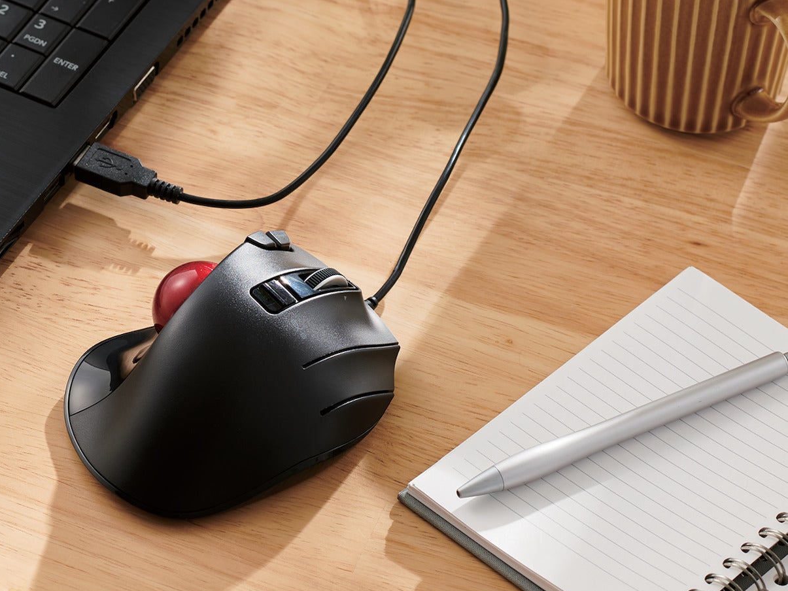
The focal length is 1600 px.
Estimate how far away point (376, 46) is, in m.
0.650
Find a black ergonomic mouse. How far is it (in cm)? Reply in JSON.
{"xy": [234, 383], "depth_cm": 49.8}
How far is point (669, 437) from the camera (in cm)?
52.8
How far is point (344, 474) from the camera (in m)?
0.526
